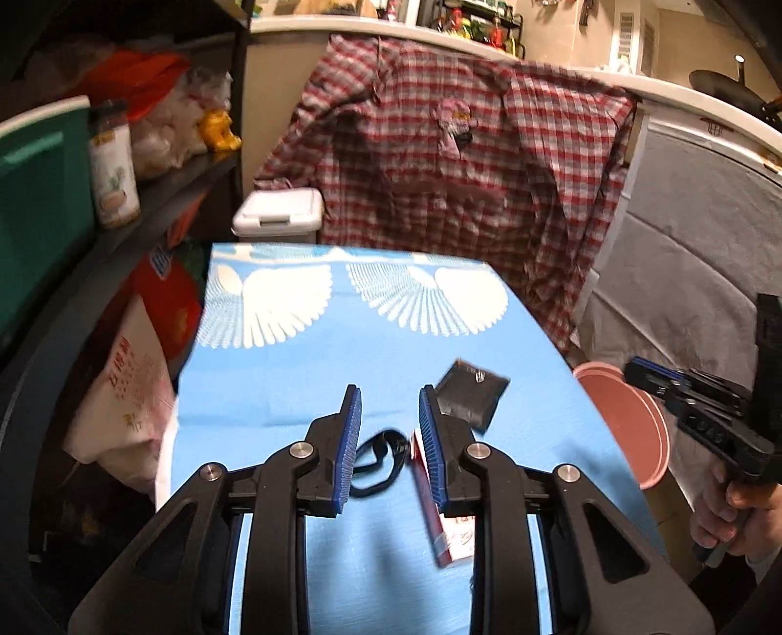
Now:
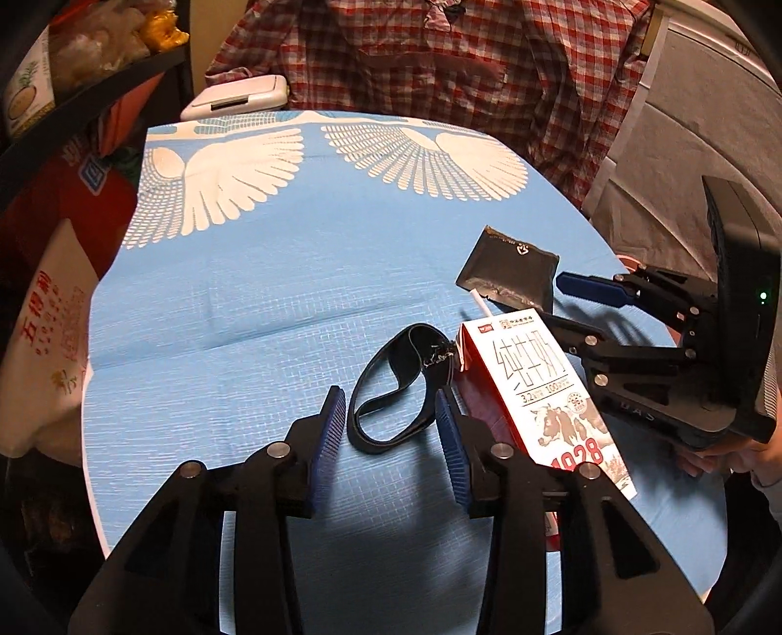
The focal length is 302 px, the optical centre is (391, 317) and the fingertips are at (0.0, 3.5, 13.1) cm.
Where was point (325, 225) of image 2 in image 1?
[343, 355]
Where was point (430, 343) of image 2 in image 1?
[396, 440]
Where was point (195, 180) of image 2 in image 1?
[251, 301]
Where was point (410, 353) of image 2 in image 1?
[384, 444]
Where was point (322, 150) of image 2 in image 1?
[346, 288]
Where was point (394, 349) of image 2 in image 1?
[375, 440]
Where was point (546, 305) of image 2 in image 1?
[485, 418]
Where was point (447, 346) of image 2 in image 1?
[405, 443]
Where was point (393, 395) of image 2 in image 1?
[374, 466]
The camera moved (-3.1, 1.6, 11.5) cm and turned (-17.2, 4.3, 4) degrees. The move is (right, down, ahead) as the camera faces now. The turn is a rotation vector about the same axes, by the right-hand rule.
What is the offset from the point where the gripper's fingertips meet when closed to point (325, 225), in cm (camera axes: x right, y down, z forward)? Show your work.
Match in image 1: (343, 355)
Lens distortion: too large to triangulate
Estimated depth ≈ 21.5 cm
Right of the camera ≈ -4.9 cm
Down from the camera ≈ -6.9 cm
Offset = (right, down, depth) − fingertips = (-4.9, -6.9, 21.5) − (0.0, 3.5, 13.1) = (-4.9, -10.4, 8.4) cm
Between the fingers? no
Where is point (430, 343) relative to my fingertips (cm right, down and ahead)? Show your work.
Match in image 1: (396, 440)
Lens distortion: small
With the camera's turn undone = (396, 440) rotated by (17.2, -4.3, -4) degrees = (379, 343)
Parallax in x = 379 − 430 = -51 px
Pixels from centre = 379 − 391 = -12 px
Depth = (focal length × move right − pixels from centre × move ahead) ÷ parallax = (302 × (-3.1) − (-12) × 11.5) ÷ (-51) = (-936.2 − (-138)) ÷ (-51) = -798.2 ÷ (-51) = 15.7 cm
Right of the camera = (x − centre x) × depth ÷ focal length = (430 − 391) × 15.7 ÷ 302 = 2.0 cm
Down from the camera = (y − centre y) × depth ÷ focal length = (343 − 317) × 15.7 ÷ 302 = 1.4 cm
Offset = (right, down, depth) − fingertips = (2.0, 1.4, 15.7) − (0.0, 3.5, 13.1) = (2.0, -2.1, 2.6) cm
Between the fingers? no
